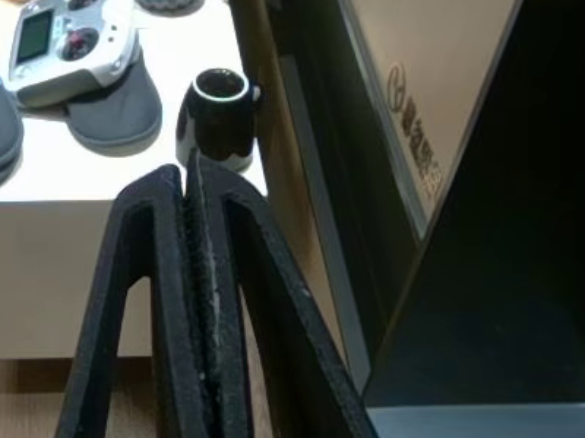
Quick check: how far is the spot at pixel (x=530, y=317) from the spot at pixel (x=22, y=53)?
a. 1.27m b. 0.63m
b.

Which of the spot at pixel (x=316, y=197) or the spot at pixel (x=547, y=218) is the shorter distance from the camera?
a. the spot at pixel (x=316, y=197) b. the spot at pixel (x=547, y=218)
b.

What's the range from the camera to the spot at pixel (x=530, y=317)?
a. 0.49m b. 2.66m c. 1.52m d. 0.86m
d.

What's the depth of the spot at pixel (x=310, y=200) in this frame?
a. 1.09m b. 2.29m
a.

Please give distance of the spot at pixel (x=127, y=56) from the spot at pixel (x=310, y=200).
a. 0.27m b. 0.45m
a.

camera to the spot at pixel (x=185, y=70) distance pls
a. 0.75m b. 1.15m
b.

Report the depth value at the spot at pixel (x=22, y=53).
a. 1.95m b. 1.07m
b.

